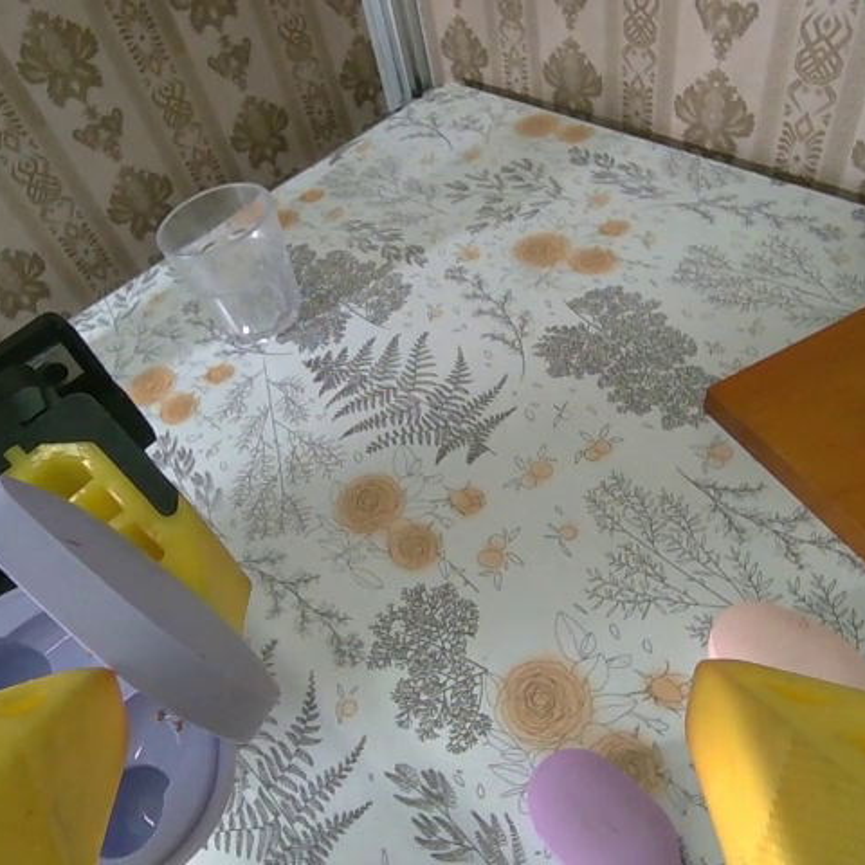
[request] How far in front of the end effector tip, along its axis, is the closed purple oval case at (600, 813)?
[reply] 10.5 cm
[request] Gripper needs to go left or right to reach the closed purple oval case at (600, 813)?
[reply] right
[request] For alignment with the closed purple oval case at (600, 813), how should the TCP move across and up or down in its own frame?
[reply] 7.5 cm right, 16.6 cm down
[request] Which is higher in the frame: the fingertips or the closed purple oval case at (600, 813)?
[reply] the fingertips
